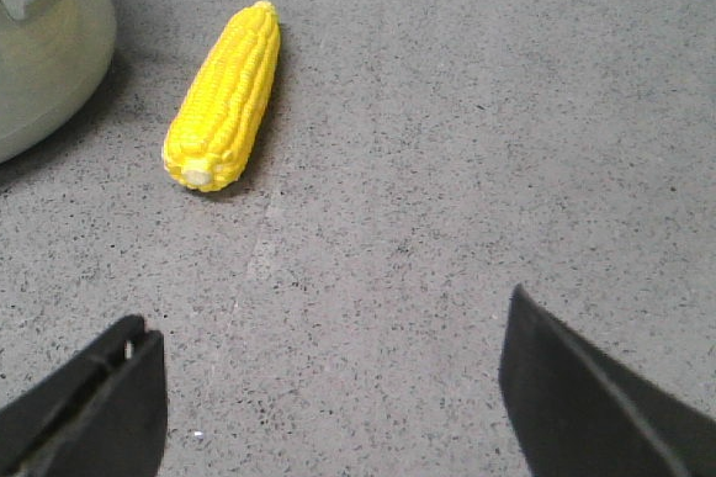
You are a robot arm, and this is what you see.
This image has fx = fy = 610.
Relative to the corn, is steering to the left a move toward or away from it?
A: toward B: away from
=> A: toward
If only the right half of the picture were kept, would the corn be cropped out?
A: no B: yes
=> B: yes
